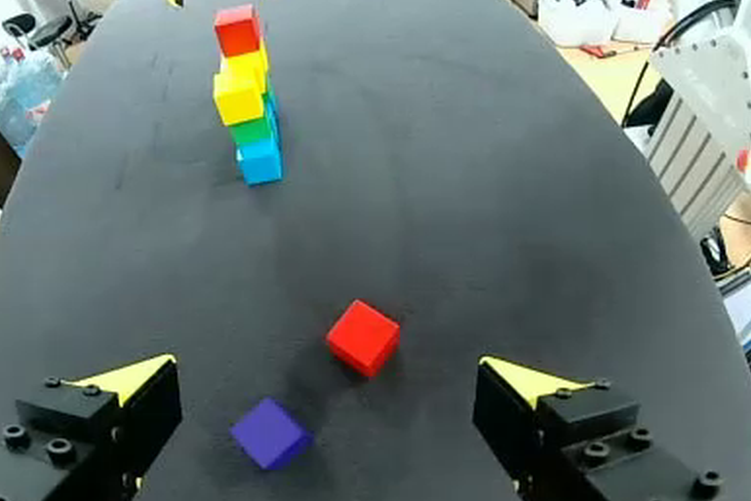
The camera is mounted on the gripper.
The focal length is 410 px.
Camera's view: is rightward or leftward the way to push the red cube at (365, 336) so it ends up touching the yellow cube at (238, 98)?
Leftward

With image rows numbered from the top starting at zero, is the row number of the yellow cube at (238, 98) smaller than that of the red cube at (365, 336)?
Yes

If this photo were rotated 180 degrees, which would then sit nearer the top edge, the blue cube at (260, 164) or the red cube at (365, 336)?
The red cube

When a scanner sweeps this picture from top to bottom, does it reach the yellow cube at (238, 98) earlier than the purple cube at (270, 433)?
Yes

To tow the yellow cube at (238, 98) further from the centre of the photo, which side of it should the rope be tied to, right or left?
Left

